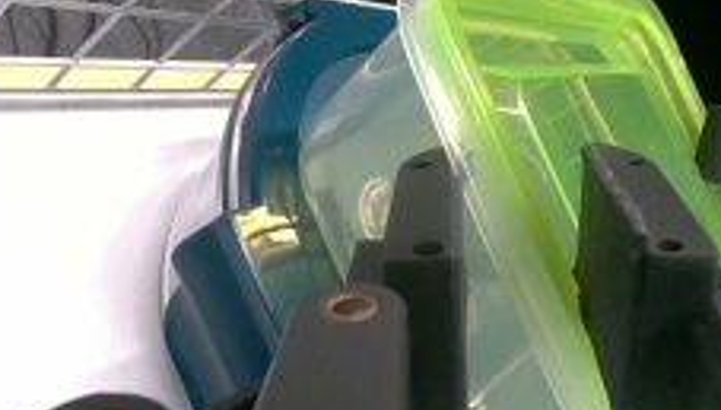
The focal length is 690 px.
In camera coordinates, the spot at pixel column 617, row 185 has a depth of 9.0 cm.
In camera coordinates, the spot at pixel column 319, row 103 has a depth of 16.5 cm.
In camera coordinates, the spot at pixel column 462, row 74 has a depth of 10.3 cm.
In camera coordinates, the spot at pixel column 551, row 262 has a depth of 9.8 cm.
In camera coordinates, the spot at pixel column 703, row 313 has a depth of 7.2 cm.
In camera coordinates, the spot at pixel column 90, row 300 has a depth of 18.0 cm.
